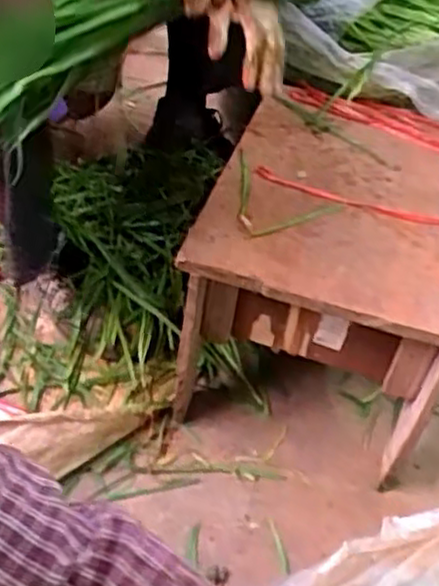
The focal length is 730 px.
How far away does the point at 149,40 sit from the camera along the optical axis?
169.8 cm

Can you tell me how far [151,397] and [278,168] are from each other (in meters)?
0.330

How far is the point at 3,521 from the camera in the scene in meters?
0.382

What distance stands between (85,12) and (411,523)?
0.475 meters

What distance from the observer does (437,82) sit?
40.02 inches

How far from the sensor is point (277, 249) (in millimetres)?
798

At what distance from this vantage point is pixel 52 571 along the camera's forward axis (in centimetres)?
37.6

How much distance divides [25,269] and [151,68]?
102.9cm

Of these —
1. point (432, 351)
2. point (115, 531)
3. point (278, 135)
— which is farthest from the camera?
point (278, 135)

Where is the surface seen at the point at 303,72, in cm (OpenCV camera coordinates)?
(12.7, -33.3, 108.9)

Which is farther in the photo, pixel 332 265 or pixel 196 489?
pixel 196 489

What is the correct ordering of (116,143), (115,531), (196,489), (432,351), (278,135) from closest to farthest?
1. (115,531)
2. (432,351)
3. (196,489)
4. (278,135)
5. (116,143)

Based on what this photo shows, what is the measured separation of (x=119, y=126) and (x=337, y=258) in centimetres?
80.2

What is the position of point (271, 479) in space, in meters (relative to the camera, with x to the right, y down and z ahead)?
(0.063, 0.223, 0.896)

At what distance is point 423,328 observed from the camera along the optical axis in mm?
733

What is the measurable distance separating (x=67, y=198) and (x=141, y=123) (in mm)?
399

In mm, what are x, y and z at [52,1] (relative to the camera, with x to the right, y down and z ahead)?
(-141, -247, 607)

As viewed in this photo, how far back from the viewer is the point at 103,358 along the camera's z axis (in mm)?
981

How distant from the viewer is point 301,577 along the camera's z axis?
50.5 cm

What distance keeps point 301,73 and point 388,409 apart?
50.7 cm

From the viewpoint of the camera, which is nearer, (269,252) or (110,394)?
(269,252)

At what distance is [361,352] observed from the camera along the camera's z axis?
0.841 metres

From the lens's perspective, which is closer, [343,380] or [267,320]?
[267,320]
